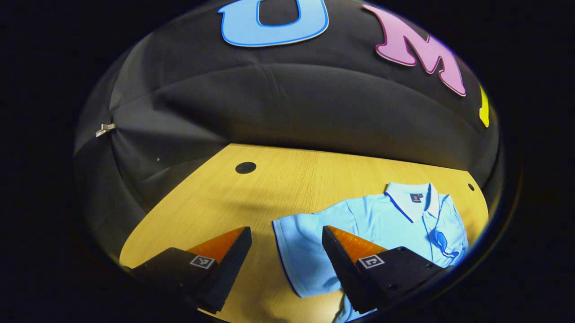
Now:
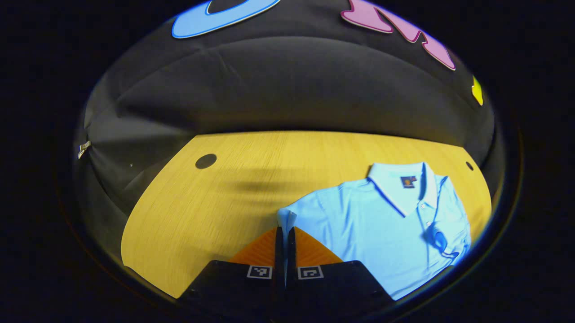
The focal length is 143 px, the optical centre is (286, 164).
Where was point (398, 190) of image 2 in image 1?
[408, 203]
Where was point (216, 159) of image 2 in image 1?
[256, 167]
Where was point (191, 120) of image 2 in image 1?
[230, 129]
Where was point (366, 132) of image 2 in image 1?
[383, 156]
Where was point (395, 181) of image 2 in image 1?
[406, 196]
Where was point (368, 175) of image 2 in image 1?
[385, 190]
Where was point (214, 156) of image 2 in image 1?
[253, 164]
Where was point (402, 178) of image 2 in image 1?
[411, 195]
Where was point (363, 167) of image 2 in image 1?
[380, 184]
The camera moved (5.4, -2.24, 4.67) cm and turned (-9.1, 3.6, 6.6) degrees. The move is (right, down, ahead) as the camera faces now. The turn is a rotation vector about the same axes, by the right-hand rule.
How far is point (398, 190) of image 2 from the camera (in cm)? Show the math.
Same point in image 1: (408, 203)
Lens distortion: too large to triangulate
Depth by eye ≈ 19.1 cm
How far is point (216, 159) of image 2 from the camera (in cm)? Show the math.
Same point in image 1: (256, 167)
Lens distortion: too large to triangulate
Depth by eye ≈ 27.7 cm
